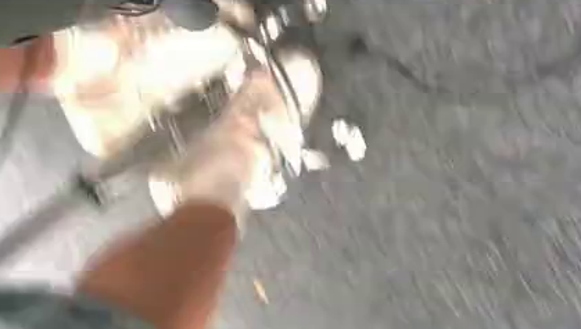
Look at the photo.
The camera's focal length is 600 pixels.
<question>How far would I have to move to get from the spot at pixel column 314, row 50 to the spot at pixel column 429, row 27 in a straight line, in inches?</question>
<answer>6.6</answer>
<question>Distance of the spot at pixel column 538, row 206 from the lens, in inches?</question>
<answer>31.0</answer>
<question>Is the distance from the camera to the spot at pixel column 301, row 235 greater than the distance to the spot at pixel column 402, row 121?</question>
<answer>yep</answer>
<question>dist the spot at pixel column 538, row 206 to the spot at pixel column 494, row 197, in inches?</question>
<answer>2.2</answer>
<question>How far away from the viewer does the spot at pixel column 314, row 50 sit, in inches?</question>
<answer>32.5</answer>
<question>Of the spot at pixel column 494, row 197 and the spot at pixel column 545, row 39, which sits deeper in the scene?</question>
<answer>spot at pixel column 494, row 197</answer>
